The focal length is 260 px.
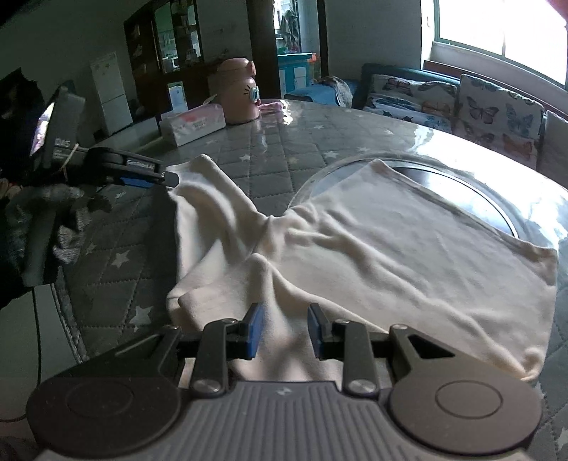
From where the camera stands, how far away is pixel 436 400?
46 millimetres

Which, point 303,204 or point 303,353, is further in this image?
point 303,204

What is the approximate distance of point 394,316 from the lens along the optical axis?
0.179 metres

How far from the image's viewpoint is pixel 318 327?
0.101 m

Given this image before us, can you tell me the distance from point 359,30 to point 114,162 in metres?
2.145

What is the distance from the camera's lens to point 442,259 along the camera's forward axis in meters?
0.218

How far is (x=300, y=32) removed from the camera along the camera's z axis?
10.053 feet

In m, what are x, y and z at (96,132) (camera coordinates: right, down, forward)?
(-3.085, -1.852, 3.238)

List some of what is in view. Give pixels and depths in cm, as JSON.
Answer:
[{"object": "cream long-sleeved shirt", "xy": [391, 255], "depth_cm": 22.8}]

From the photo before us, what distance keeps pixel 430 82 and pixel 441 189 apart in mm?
1575

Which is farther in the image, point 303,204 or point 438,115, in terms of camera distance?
point 438,115

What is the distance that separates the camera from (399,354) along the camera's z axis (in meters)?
0.071

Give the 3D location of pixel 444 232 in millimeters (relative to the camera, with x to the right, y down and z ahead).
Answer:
(172, -14, 245)

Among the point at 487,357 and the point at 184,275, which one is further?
the point at 184,275

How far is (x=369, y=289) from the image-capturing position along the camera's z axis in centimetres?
20.0

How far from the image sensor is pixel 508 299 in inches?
6.72

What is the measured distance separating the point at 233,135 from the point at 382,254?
1.310ft

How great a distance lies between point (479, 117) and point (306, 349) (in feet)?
5.851
